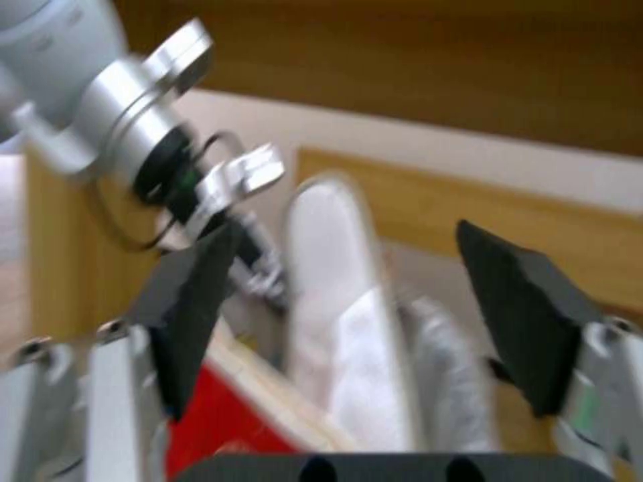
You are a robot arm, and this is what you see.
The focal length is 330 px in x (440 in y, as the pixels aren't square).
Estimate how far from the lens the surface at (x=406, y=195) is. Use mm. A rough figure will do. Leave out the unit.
499
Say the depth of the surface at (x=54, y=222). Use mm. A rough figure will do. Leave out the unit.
785
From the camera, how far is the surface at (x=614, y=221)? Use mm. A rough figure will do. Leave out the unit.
413
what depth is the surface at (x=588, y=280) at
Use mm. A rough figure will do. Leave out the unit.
428
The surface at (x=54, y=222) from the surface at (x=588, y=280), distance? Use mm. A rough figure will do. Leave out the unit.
1068
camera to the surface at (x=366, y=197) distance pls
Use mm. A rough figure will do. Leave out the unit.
518
